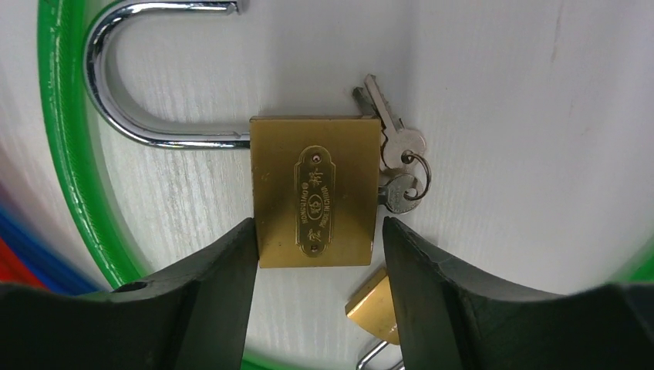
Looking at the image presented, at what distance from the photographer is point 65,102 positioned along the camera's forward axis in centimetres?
12.6

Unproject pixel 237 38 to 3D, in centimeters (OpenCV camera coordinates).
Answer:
(-3.3, -5.6, 12.6)

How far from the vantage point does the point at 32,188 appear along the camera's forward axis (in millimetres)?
141

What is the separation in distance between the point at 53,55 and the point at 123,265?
91mm

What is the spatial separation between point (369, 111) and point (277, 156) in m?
0.042

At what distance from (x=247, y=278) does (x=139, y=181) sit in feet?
0.219

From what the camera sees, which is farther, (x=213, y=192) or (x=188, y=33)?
(x=213, y=192)

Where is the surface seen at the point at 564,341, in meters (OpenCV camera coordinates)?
(0.031, 0.020, 0.042)

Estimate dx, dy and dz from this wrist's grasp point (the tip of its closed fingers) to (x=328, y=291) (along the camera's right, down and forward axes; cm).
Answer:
(0.3, 3.8, 2.2)

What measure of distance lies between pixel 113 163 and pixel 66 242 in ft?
0.156

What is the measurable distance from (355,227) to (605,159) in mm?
124

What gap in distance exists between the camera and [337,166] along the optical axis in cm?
13.3

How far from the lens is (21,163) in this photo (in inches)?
5.40

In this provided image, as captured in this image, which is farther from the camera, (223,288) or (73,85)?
(73,85)

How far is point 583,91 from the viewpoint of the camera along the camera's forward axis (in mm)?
143

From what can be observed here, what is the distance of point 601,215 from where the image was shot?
0.167 metres

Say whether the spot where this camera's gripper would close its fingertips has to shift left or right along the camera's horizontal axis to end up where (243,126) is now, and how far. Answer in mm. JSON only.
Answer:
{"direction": "left", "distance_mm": 32}

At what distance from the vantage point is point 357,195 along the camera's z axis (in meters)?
0.137

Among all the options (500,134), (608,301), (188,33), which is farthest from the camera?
(500,134)

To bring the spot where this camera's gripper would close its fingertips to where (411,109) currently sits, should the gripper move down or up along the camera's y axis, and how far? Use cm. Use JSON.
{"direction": "up", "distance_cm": 4.9}

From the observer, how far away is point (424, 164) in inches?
5.74

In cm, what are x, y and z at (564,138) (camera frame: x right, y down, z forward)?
(10.9, -2.2, 15.1)

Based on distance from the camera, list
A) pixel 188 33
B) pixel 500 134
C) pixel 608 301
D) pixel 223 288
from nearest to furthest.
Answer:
pixel 608 301 < pixel 223 288 < pixel 188 33 < pixel 500 134

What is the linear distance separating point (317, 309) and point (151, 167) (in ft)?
0.350

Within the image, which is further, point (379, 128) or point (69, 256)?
point (69, 256)

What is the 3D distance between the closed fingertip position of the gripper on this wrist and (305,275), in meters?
0.034

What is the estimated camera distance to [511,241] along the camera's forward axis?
0.169 m
